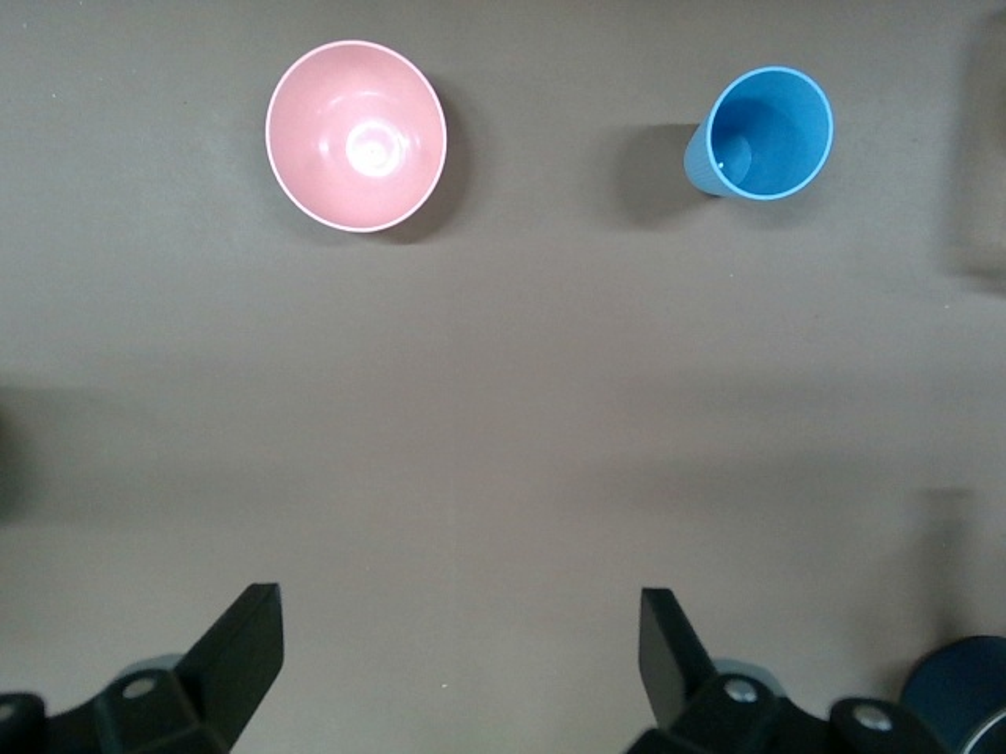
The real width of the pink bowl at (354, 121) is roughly 13.6 cm.
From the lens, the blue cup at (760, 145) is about 48.1 cm away.
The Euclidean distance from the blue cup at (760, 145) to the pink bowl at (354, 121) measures 32.6 cm.
